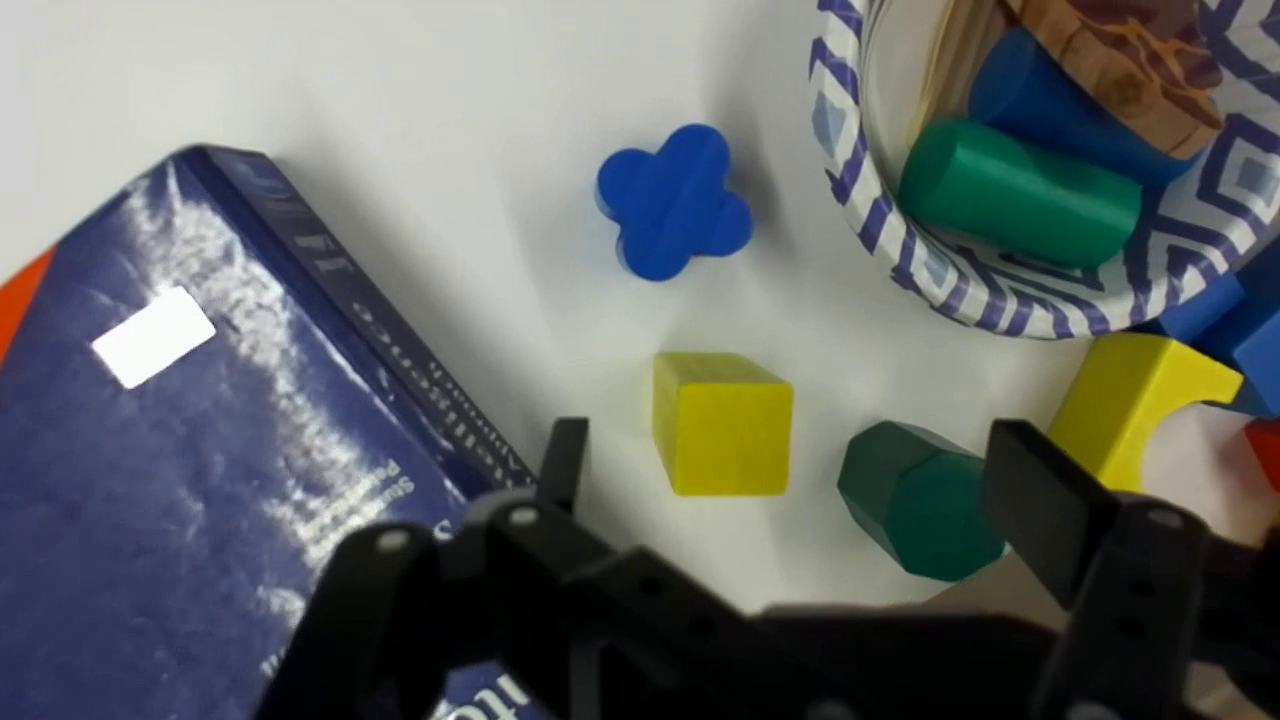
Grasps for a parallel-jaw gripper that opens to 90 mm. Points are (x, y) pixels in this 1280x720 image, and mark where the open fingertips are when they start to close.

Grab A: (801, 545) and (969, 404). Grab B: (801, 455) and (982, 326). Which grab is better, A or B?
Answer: A

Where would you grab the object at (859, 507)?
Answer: [[794, 549], [990, 437]]

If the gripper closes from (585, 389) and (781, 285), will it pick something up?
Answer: No

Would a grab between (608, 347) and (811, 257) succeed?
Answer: No

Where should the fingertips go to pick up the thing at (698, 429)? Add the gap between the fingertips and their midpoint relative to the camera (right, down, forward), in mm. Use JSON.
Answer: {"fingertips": [[627, 417], [800, 418]], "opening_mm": 53, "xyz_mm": [21, 17, 222]}

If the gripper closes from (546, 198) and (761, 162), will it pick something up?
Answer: Yes

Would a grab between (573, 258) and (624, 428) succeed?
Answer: No

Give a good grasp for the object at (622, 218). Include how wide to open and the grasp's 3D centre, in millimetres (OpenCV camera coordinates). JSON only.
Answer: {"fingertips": [[575, 244], [752, 172]], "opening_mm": 59, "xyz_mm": [5, -47, 225]}

